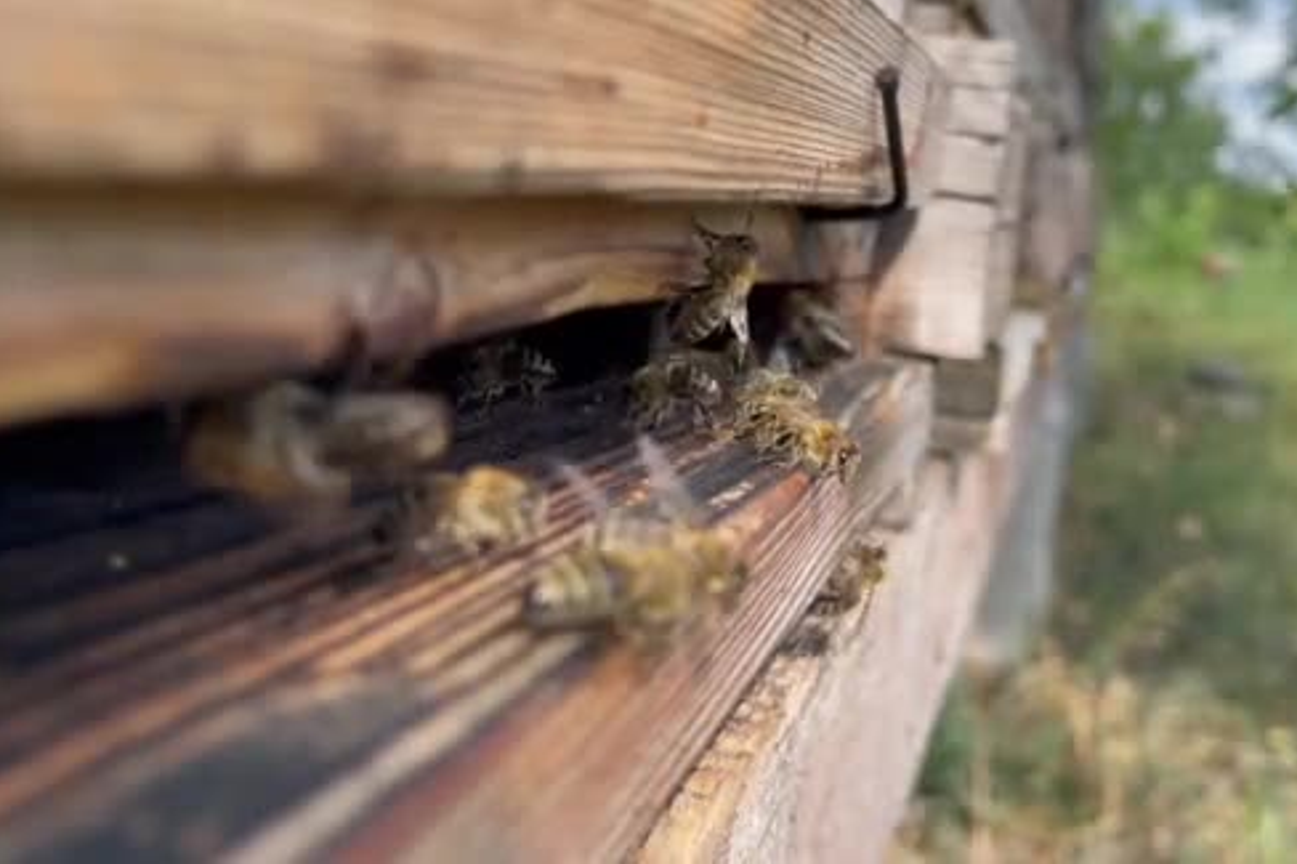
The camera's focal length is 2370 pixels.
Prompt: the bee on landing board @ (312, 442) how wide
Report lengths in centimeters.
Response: 0.6cm

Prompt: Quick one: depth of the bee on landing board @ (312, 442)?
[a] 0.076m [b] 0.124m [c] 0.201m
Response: b

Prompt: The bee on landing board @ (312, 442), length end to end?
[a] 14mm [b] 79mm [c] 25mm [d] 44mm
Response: a

